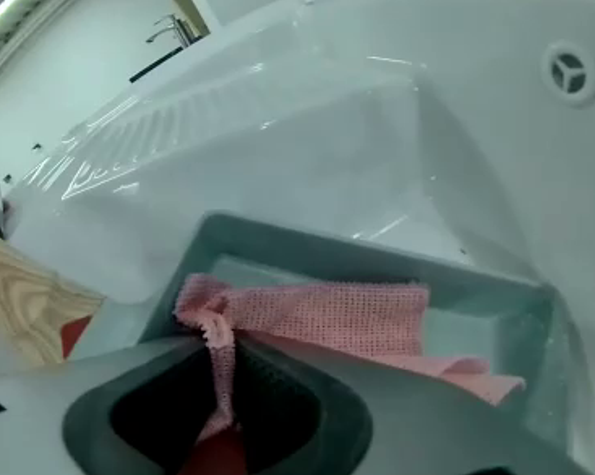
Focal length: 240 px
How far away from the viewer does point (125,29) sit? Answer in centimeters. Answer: 188.0
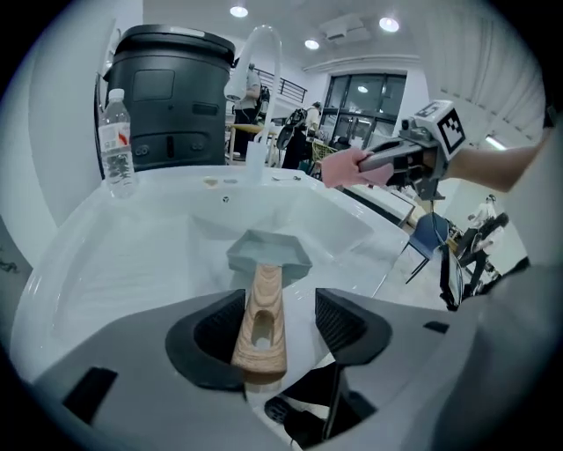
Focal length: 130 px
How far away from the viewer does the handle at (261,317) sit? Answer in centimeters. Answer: 8.6
